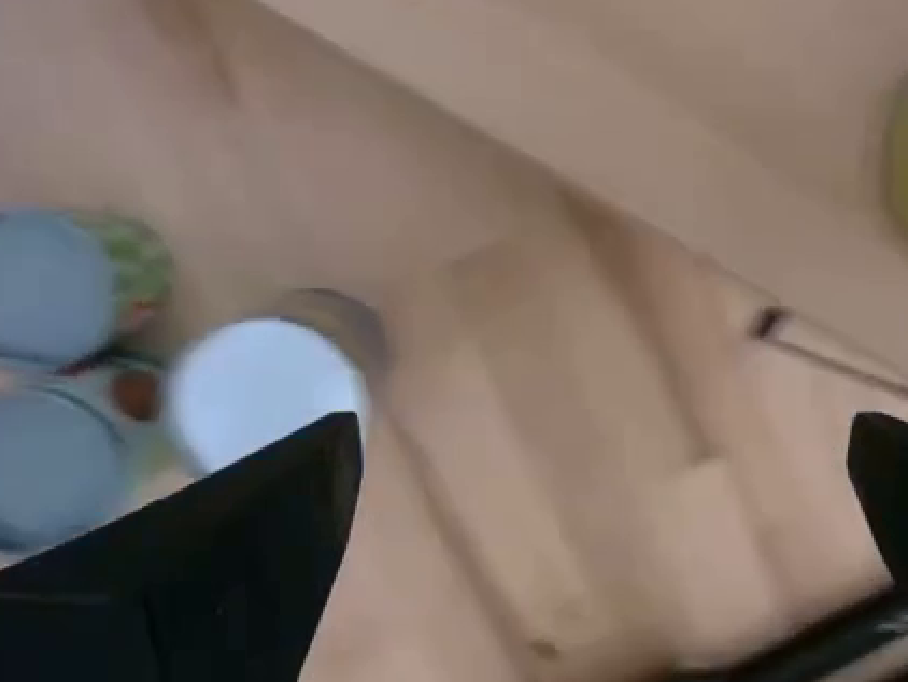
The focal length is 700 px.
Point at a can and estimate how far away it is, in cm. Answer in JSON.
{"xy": [50, 274], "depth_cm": 26.2}
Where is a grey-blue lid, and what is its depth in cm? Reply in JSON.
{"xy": [26, 463], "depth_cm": 24.3}
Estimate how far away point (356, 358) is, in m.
0.26
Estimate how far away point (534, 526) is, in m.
0.36
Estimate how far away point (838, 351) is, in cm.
36.7
